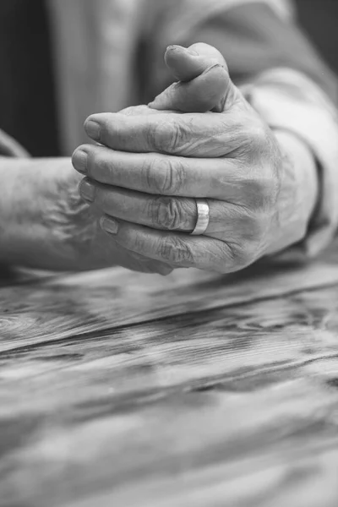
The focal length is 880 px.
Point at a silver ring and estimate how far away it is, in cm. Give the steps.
Location: (201, 217)
Edges: (199, 235), (204, 198)
Apparent span = √((204 − 199)² + (235 − 198)²) = 37 px
Physical span ≈ 2.0 cm
Distance from the camera = focal length × physical span / apparent span = 880 × 2.0 / 37 = 47.6 cm
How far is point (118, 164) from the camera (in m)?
0.466
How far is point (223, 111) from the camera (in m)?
0.493
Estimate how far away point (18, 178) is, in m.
0.587
